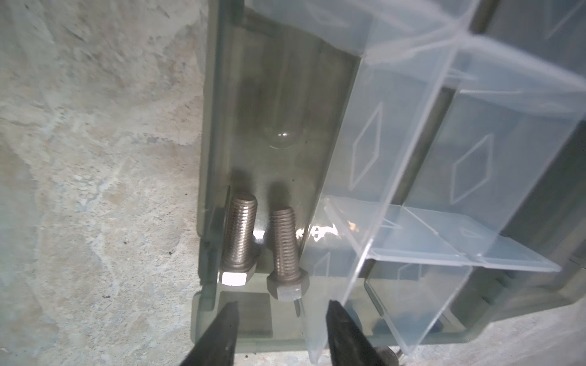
> Does the TCP fall short of the thick silver hex-head bolt @ (x=287, y=281) after 1 centimeter along its heading?
yep
